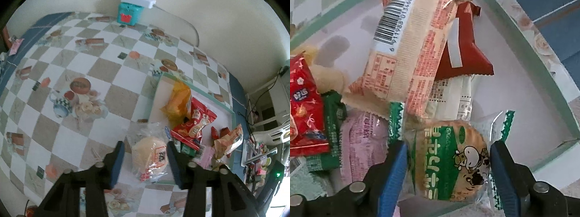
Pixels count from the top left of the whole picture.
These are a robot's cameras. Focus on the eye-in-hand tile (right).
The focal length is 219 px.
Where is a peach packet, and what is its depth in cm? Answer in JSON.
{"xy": [407, 41], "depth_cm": 12.0}
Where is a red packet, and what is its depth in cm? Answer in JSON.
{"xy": [292, 108], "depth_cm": 14.9}
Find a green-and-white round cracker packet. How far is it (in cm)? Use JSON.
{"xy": [449, 168], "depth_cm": 11.7}
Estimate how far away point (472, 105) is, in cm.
16.4
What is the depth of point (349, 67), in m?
0.22
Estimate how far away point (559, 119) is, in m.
0.15
